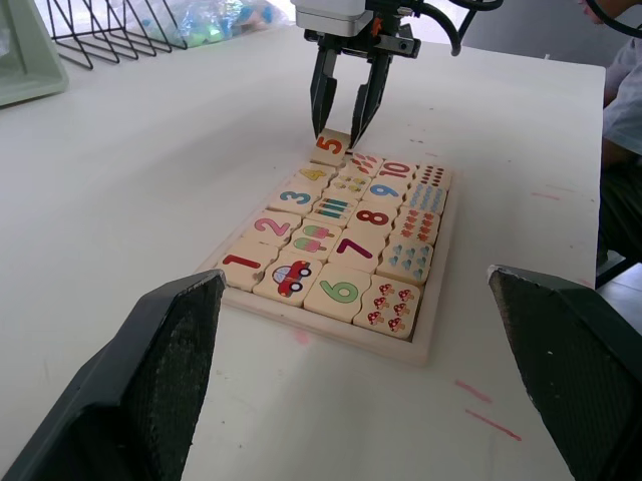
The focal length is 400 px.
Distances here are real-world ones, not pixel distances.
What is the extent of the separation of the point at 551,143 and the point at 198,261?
1.156 feet

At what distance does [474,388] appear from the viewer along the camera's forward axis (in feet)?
0.558

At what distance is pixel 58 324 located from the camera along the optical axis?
0.605ft

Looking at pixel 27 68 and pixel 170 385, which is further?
pixel 27 68

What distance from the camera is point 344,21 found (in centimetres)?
25.3

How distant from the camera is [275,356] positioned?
0.584ft

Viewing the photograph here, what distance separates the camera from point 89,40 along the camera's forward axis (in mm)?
619

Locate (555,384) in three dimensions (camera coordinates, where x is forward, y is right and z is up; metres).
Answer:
(0.075, 0.045, -0.028)

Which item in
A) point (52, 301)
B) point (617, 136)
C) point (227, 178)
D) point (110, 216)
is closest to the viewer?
point (52, 301)

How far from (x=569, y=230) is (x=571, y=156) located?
13.2 centimetres

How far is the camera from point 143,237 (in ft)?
0.780

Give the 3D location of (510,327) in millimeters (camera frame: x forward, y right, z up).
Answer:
(93, 45, -21)

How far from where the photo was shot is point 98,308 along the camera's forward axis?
0.193 metres

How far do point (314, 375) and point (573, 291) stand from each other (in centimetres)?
12.0

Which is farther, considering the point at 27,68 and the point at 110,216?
the point at 27,68

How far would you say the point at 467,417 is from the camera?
0.524 ft

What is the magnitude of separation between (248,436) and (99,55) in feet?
1.986

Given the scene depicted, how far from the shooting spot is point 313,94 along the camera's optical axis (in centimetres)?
33.0

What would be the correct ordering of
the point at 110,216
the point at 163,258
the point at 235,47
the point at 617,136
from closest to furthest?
the point at 163,258 → the point at 110,216 → the point at 235,47 → the point at 617,136

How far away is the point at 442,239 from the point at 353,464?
15.0 cm

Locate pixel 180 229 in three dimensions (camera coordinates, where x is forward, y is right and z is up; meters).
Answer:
(0.246, -0.087, 0.006)

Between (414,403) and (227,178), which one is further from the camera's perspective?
(227,178)

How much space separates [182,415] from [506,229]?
24.9 centimetres
